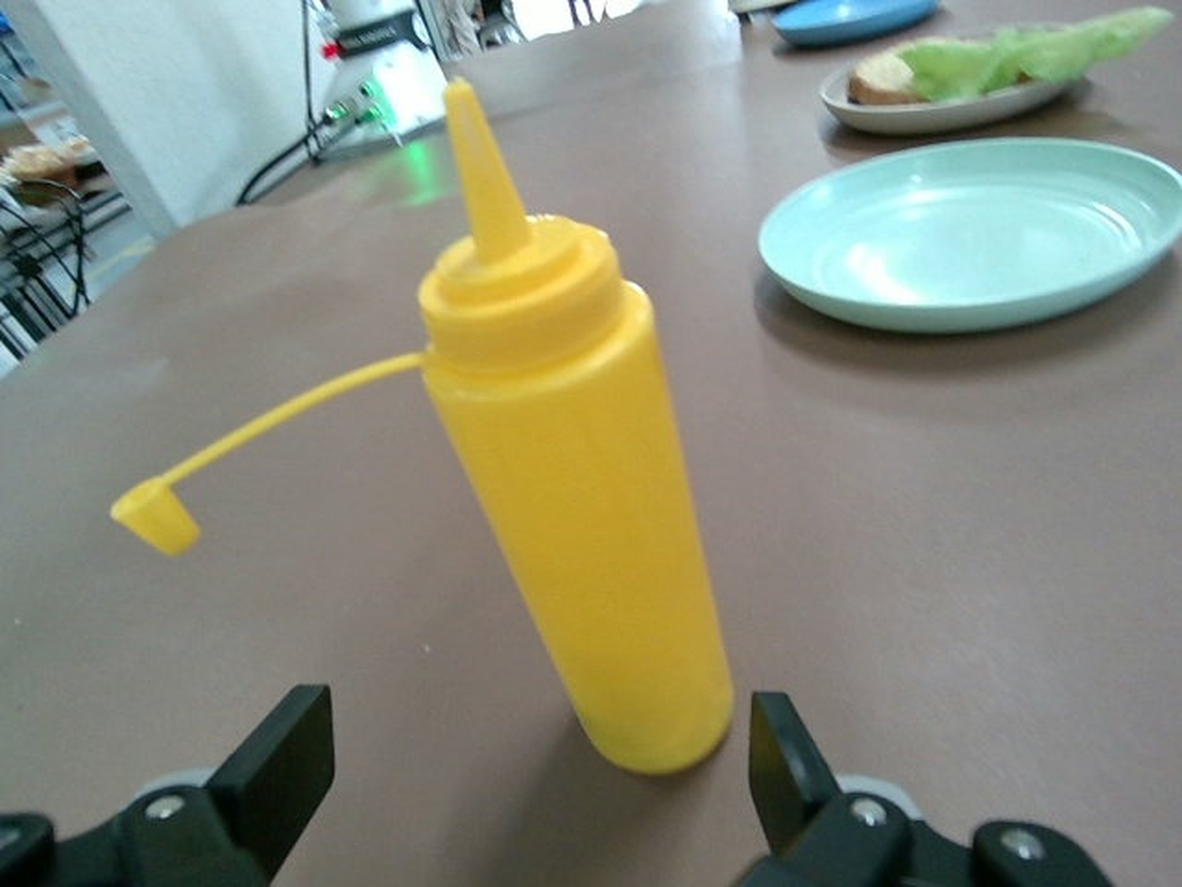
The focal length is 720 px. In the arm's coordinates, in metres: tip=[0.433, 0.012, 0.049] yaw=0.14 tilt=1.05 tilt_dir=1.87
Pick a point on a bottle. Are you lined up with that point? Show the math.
Bottle: at (543, 368)
Spot straight below the gripper: (610, 816)
Error right in the image: about 0.024 m, after correcting for the viewing angle (in raw pixels, the point is left of the landing spot)
Error up in the image: about 0.012 m
Image right, in the arm's axes = (cos(yaw), sin(yaw)) = (cos(0.14), sin(0.14)) = (0.990, 0.140)
Image up, in the arm's axes = (-sin(yaw), cos(yaw)) = (-0.140, 0.990)
Move = error right * image right + error up * image up = 0.024 * (0.990, 0.140) + 0.012 * (-0.140, 0.990) = (0.022, 0.015) m
Target = tip + move = (0.433, 0.012) + (0.022, 0.015) = (0.455, 0.027) m
Length of the move = sqrt(0.022^2 + 0.015^2) = 0.027 m
Lined up (within 0.02 m)? 0.027 >= 0.02, so no
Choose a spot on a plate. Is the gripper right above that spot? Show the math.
Plate: at (987, 231)
Spot straight below the gripper: (610, 816)
Error right in the image: about 0.218 m
Error up in the image: about 0.281 m
Image right, in the arm's axes = (cos(yaw), sin(yaw)) = (cos(0.14), sin(0.14)) = (0.990, 0.140)
Image up, in the arm's axes = (-sin(yaw), cos(yaw)) = (-0.140, 0.990)
Move = error right * image right + error up * image up = 0.218 * (0.990, 0.140) + 0.281 * (-0.140, 0.990) = (0.176, 0.309) m
Target = tip + move = (0.433, 0.012) + (0.176, 0.309) = (0.609, 0.321) m
Length of the move = sqrt(0.176^2 + 0.309^2) = 0.356 m
Lined up (within 0.02 m)? 0.356 >= 0.02, so no
